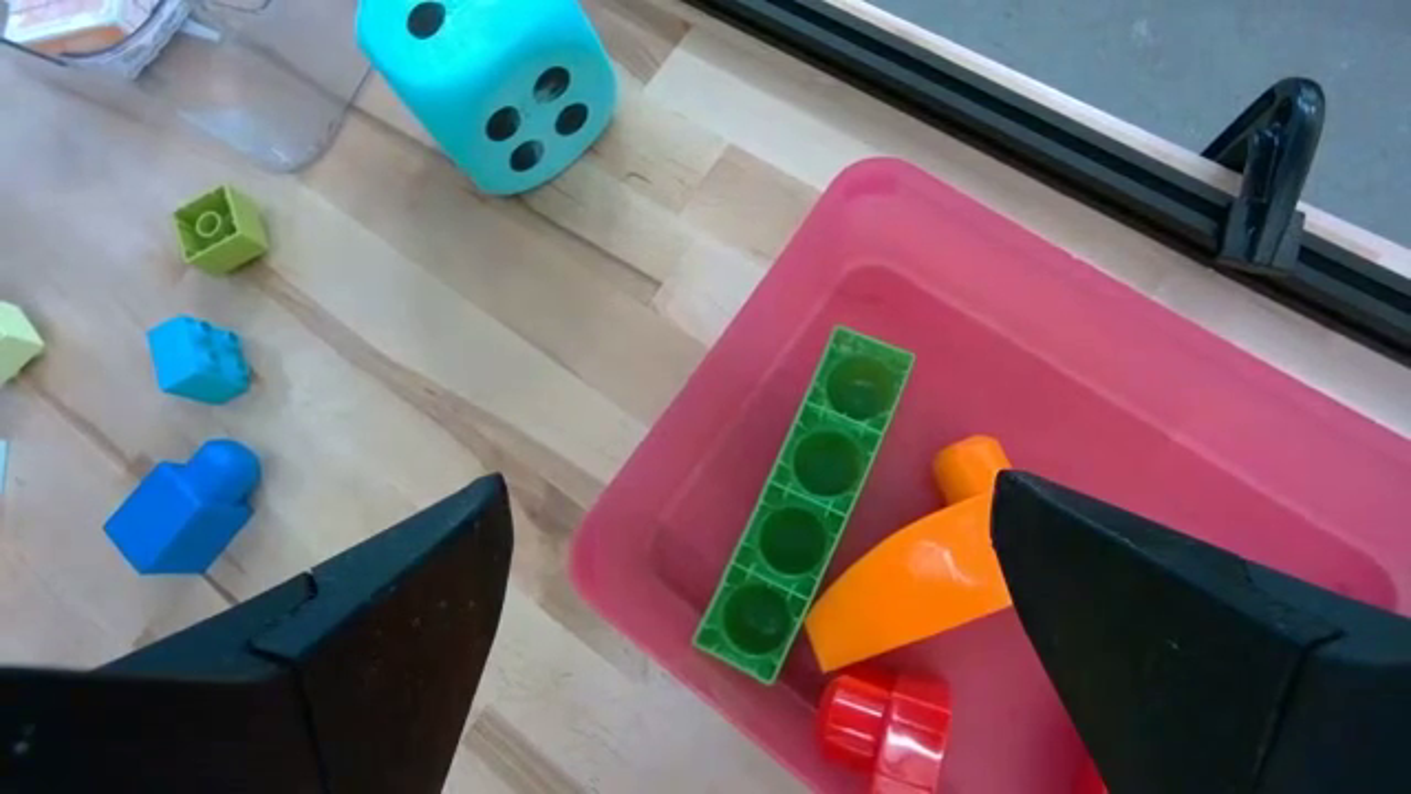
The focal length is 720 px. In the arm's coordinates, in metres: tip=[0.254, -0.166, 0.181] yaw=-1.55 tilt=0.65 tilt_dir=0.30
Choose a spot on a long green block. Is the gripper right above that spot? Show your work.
Long green block: at (766, 592)
Going straight down, the gripper lands at: (820, 555)
Gap right in the image ~ -0.019 m
Gap up in the image ~ -0.013 m
Image right, in the arm's axes = (cos(yaw), sin(yaw)) = (cos(-1.55), sin(-1.55)) = (0.021, -1.000)
Image up, in the arm's axes = (-sin(yaw), cos(yaw)) = (1.000, 0.021)
Move = gap right * image right + gap up * image up = -0.019 * (0.021, -1.000) + (-0.013) * (1.000, 0.021) = (-0.013, 0.019) m
Target = tip + move = (0.254, -0.166) + (-0.013, 0.019) = (0.241, -0.147) m
Distance to move = sqrt((-0.013)**2 + 0.019**2) = 0.023 m
Lined up (within 0.02 m)? 0.023 >= 0.02, so no
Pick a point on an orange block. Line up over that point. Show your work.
Orange block: at (922, 585)
Going straight down, the gripper lands at: (820, 555)
Gap right in the image ~ 0.035 m
Gap up in the image ~ -0.010 m
Image right, in the arm's axes = (cos(yaw), sin(yaw)) = (cos(-1.55), sin(-1.55)) = (0.021, -1.000)
Image up, in the arm's axes = (-sin(yaw), cos(yaw)) = (1.000, 0.021)
Move = gap right * image right + gap up * image up = 0.035 * (0.021, -1.000) + (-0.010) * (1.000, 0.021) = (-0.009, -0.035) m
Target = tip + move = (0.254, -0.166) + (-0.009, -0.035) = (0.245, -0.201) m
Distance to move = sqrt((-0.009)**2 + (-0.035)**2) = 0.036 m
Lined up before the move (within 0.02 m)? 0.036 >= 0.02, so no
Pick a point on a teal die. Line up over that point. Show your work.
Teal die: at (492, 65)
Going straight down, the gripper lands at: (820, 555)
Gap right in the image ~ -0.114 m
Gap up in the image ~ 0.181 m
Image right, in the arm's axes = (cos(yaw), sin(yaw)) = (cos(-1.55), sin(-1.55)) = (0.021, -1.000)
Image up, in the arm's axes = (-sin(yaw), cos(yaw)) = (1.000, 0.021)
Move = gap right * image right + gap up * image up = -0.114 * (0.021, -1.000) + 0.181 * (1.000, 0.021) = (0.179, 0.118) m
Target = tip + move = (0.254, -0.166) + (0.179, 0.118) = (0.433, -0.048) m
Distance to move = sqrt(0.179**2 + 0.118**2) = 0.214 m
Lined up before the move (within 0.02 m)? 0.214 >= 0.02, so no
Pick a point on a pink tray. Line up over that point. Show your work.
Pink tray: at (1129, 406)
Going straight down, the gripper lands at: (820, 555)
Gap right in the image ~ 0.122 m
Gap up in the image ~ 0.058 m
Image right, in the arm's axes = (cos(yaw), sin(yaw)) = (cos(-1.55), sin(-1.55)) = (0.021, -1.000)
Image up, in the arm's axes = (-sin(yaw), cos(yaw)) = (1.000, 0.021)
Move = gap right * image right + gap up * image up = 0.122 * (0.021, -1.000) + 0.058 * (1.000, 0.021) = (0.061, -0.121) m
Target = tip + move = (0.254, -0.166) + (0.061, -0.121) = (0.315, -0.287) m
Distance to move = sqrt(0.061**2 + (-0.121)**2) = 0.136 m
Lined up before the move (within 0.02 m)? 0.136 >= 0.02, so no
